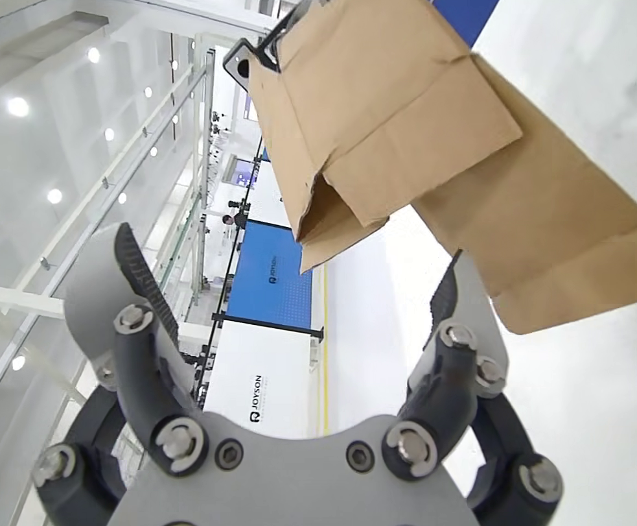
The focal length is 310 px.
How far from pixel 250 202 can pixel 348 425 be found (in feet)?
9.869

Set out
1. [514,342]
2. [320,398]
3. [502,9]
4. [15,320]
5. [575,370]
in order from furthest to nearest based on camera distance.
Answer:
[15,320] → [320,398] → [502,9] → [514,342] → [575,370]

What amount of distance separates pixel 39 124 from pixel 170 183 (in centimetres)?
355.7

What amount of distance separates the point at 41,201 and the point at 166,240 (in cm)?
333.8

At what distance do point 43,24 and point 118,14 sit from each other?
6.116 ft

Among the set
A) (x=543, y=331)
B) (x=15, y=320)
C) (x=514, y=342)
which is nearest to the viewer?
(x=543, y=331)

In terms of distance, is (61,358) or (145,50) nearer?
(61,358)

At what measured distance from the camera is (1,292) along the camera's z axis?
2.835 meters

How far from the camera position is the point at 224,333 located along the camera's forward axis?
10.009 ft

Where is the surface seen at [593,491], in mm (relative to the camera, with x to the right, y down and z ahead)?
(239, 199, 271)

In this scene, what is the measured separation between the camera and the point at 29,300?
289.7 cm

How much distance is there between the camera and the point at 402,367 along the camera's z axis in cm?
179.1

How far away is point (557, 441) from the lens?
1.037ft

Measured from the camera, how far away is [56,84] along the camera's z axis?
192.11 inches

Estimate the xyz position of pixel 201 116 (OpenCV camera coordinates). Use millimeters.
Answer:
(-3262, -4083, 8099)

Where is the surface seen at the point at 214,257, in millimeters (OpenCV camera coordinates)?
(-3259, -153, 9567)

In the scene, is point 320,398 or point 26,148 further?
point 26,148

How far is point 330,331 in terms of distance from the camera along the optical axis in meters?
3.134

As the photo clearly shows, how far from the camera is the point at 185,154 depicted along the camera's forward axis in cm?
849.8

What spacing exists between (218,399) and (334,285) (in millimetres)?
1524

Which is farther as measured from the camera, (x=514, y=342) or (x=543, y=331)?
(x=514, y=342)

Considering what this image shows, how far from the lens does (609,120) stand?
0.313 meters

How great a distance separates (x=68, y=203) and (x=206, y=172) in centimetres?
400.1
